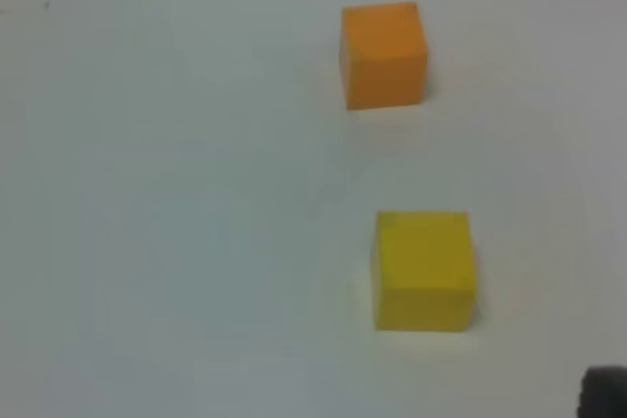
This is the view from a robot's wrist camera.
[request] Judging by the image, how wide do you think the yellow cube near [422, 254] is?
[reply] 1.6 inches
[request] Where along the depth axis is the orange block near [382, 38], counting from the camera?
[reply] 16.8 inches
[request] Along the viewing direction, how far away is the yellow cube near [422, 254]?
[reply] 13.7 inches
